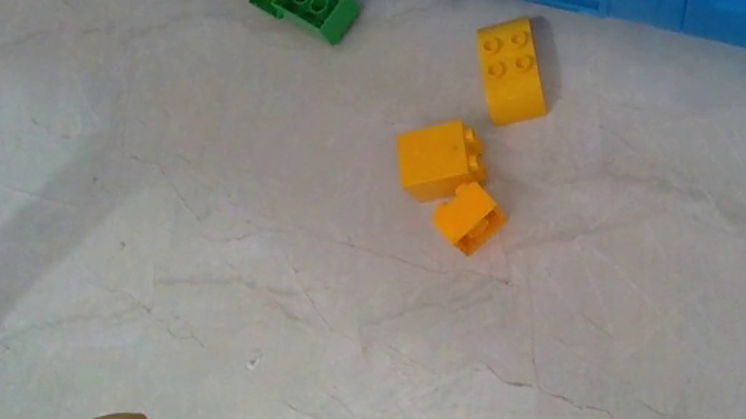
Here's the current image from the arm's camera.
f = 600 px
Would the green brick at (313, 3) have to shift right in the image to move horizontally toward the yellow square brick at (439, 157)?

yes

Pushing the green brick at (313, 3) in a straight line until it touches the yellow-orange lego at (507, 52): which way does the green brick at (313, 3) travel in the camera's view, left or right?

right

After a quarter turn clockwise of the image, which of the yellow-orange lego at (507, 52) or the yellow square brick at (439, 157) lies closer to the right edge?

the yellow-orange lego

